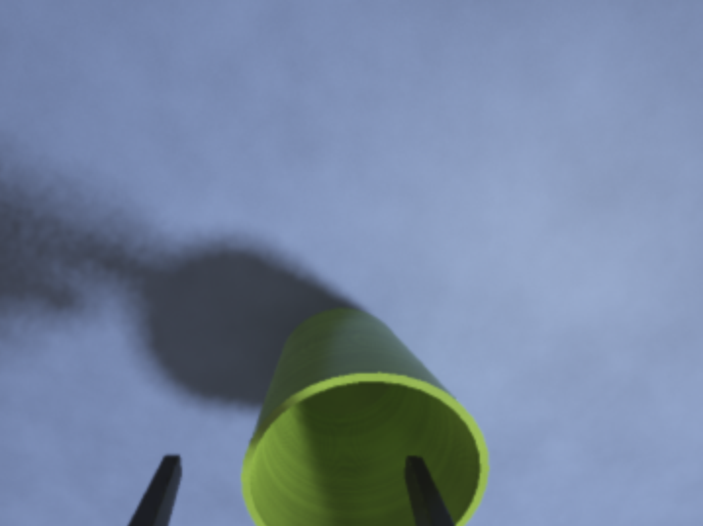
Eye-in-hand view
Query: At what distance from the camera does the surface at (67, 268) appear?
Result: 23.3 centimeters.
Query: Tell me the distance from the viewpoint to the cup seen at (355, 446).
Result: 24.7 centimeters.
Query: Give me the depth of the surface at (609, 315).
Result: 27.3 centimeters.
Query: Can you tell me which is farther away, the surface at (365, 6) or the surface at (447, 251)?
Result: The surface at (447, 251).
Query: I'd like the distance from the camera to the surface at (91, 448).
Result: 26.2 centimeters.
